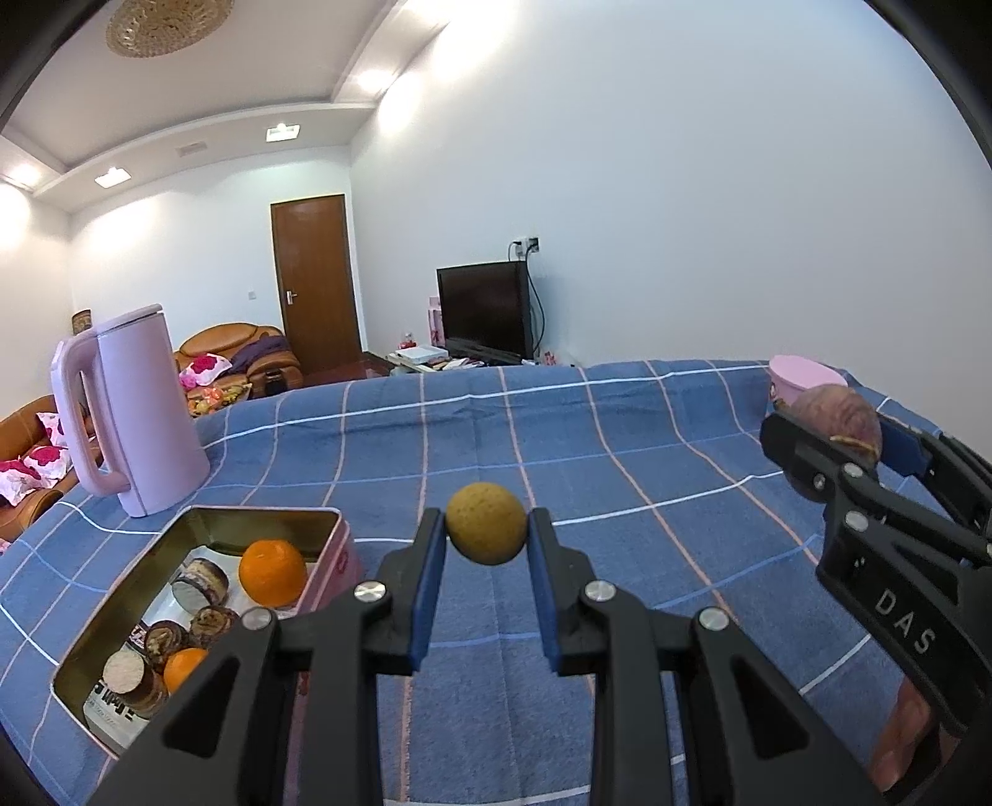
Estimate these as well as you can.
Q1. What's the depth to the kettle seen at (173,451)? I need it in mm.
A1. 309

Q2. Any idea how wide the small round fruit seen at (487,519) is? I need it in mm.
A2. 24

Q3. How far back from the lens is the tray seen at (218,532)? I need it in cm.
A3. 23.3

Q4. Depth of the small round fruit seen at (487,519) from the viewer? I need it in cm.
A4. 10.9

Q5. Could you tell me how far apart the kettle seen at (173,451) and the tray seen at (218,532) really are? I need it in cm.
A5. 16.1

